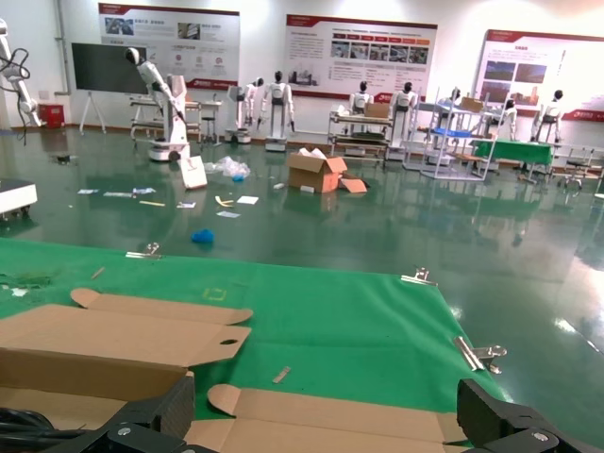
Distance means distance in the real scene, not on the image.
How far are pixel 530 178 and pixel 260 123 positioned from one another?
4.564 metres

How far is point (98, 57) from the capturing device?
20.123 feet

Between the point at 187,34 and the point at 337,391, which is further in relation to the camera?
the point at 187,34

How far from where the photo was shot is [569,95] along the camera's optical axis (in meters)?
5.728

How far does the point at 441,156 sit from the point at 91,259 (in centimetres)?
575.7

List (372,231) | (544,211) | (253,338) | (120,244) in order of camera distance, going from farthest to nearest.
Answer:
(544,211) > (372,231) > (120,244) > (253,338)

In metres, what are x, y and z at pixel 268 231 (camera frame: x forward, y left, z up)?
(3.130, 0.299, -0.023)

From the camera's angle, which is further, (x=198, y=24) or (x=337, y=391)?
(x=198, y=24)

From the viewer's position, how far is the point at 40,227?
2777mm

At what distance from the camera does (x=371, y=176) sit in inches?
208.61

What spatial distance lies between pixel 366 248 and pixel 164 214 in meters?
1.799

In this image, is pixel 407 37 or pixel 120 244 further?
pixel 407 37

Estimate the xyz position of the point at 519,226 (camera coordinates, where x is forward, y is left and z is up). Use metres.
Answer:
(3.739, -2.195, 0.021)

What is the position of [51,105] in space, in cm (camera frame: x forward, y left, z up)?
(627.5, 433.5, 212.5)

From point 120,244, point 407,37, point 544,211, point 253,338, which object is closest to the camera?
point 253,338

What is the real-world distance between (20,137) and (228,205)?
14.573ft

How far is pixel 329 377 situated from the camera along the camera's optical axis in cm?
49.0

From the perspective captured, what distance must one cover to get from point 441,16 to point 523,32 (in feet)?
4.153

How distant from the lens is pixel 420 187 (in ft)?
16.058

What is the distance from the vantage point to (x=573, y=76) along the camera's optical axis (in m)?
5.638

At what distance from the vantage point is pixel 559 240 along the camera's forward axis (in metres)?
3.478

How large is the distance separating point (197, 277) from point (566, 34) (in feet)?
23.184

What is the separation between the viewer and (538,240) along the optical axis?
3432 millimetres
